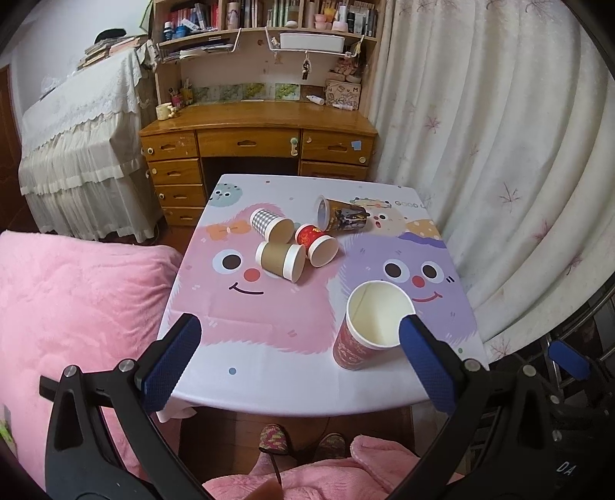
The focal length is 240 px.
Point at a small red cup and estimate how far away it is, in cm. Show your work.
Pixel: (321, 247)
Opposite edges: (305, 224), (330, 261)
Apparent size = sqrt((330 - 305)^2 + (261 - 224)^2) = 45 px
Real size ≈ 10.3 cm
Distance = focal length * real size / apparent size = 240 * 10.3 / 45 = 54.9 cm
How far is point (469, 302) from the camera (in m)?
0.496
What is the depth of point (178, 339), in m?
0.091
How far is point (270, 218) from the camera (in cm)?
55.3
